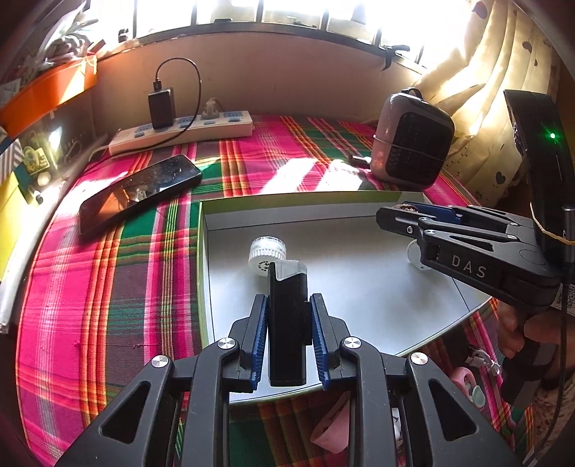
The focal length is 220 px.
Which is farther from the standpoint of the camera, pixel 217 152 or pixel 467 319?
pixel 217 152

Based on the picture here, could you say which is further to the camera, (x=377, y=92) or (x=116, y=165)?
(x=377, y=92)

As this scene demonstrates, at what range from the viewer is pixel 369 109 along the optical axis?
0.457 meters

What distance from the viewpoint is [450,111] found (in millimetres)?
355

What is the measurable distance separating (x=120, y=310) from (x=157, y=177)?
0.525ft

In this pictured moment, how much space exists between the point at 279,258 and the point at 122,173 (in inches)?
10.78

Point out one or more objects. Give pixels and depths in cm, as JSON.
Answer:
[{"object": "black lighter", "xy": [288, 323], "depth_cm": 10.1}]

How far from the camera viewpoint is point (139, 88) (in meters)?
0.312

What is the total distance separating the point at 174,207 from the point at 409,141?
0.293 metres

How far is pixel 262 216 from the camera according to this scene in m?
0.196

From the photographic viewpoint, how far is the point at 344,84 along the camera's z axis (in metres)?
0.406

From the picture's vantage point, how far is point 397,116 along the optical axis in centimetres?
21.4

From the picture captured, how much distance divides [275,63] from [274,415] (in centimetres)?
54.7

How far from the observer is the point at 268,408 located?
0.359ft

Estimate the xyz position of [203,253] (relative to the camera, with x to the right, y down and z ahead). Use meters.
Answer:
(-0.060, 0.007, 0.152)

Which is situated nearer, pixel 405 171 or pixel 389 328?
pixel 389 328

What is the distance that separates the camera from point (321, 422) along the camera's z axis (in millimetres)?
104

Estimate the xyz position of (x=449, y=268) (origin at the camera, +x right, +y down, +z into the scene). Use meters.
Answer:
(0.080, 0.012, 0.089)
